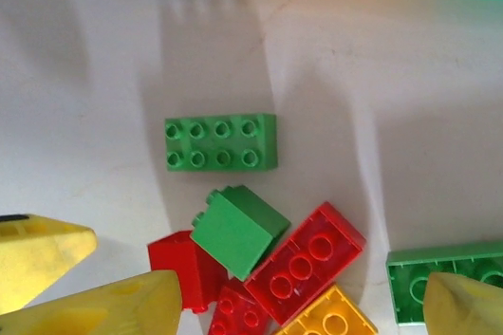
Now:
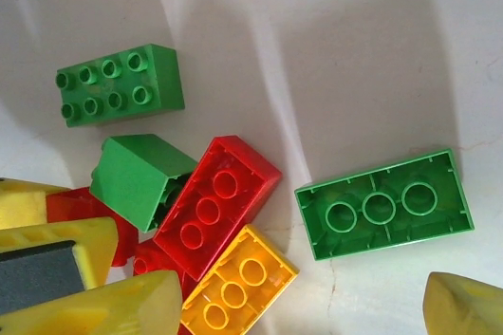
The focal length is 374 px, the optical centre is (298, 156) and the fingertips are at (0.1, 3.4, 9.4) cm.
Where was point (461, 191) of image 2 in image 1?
out of view
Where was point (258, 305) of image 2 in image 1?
out of view
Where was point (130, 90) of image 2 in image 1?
[240, 151]
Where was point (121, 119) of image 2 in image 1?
[222, 172]
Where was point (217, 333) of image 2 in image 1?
out of view
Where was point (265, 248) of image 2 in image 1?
[351, 307]
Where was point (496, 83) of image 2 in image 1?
out of view
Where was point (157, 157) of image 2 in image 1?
[257, 213]
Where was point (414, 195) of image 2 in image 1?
[491, 281]
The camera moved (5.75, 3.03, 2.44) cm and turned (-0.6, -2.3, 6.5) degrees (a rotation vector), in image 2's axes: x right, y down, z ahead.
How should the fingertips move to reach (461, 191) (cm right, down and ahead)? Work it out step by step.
Same point in image 1: out of view, so can't triangulate
Depth ~ 13.5 cm
Right of the camera = (x - centre x) * depth / focal length = (461 - 298) * 13.5 / 374 = 5.9 cm
Down from the camera = (y - centre y) * depth / focal length = (191 - 156) * 13.5 / 374 = 1.3 cm
From the fingertips = (right, down, depth) - fingertips = (5.9, 1.3, 13.5) - (0.1, 3.4, 9.4) = (5.8, -2.1, 4.1) cm
Would the fingertips close on that exact spot? no
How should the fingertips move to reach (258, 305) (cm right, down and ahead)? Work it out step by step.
Same point in image 1: out of view, so can't triangulate
Depth ~ 17.0 cm
Right of the camera = (x - centre x) * depth / focal length = (258 - 298) * 17.0 / 374 = -1.8 cm
Down from the camera = (y - centre y) * depth / focal length = (305 - 156) * 17.0 / 374 = 6.8 cm
From the fingertips = (right, down, depth) - fingertips = (-1.8, 6.8, 17.0) - (0.1, 3.4, 9.4) = (-1.9, 3.4, 7.6) cm
Would the fingertips close on that exact spot? no
